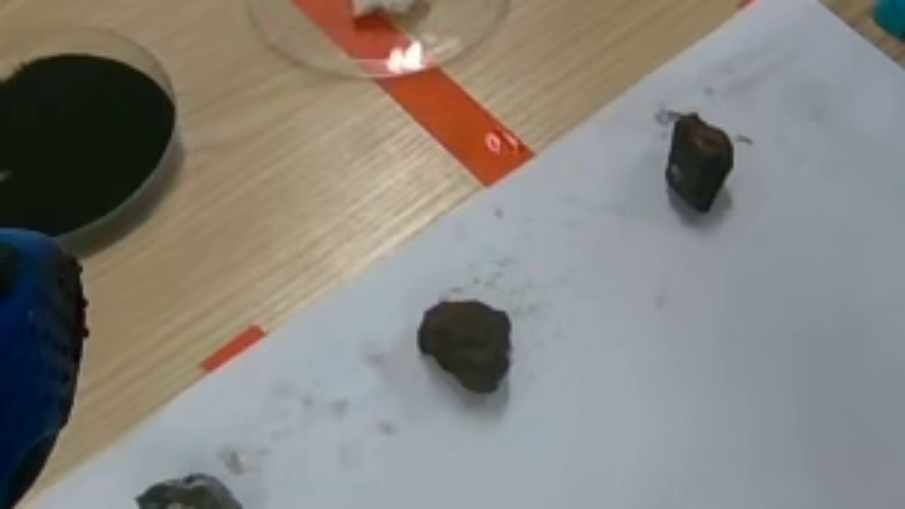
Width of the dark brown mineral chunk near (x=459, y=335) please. Best guess: 0.026 m.
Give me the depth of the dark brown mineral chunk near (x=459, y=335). Roughly 0.312 m.
